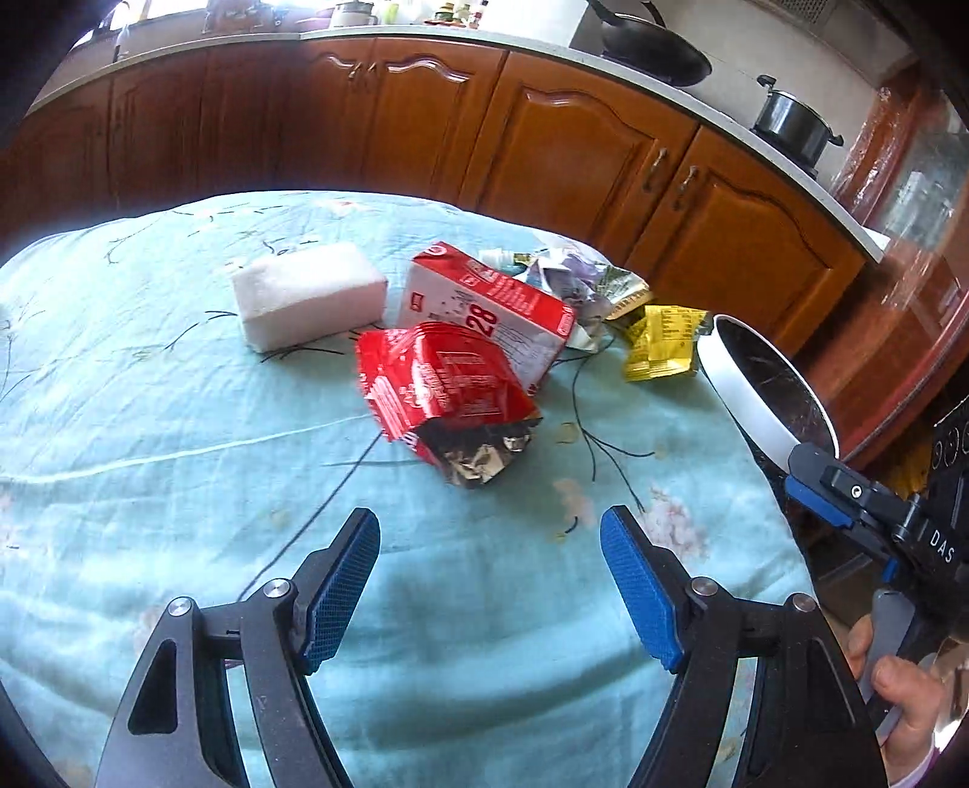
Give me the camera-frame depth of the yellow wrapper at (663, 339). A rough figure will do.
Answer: Estimated at 23 cm.
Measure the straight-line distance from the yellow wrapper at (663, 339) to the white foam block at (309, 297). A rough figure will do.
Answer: I'd say 21 cm.
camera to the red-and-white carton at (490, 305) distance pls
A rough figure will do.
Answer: I'd estimate 18 cm.
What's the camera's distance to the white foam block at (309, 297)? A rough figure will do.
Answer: 17 cm or so.
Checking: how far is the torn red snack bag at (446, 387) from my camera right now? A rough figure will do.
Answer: It's roughly 13 cm from the lens.
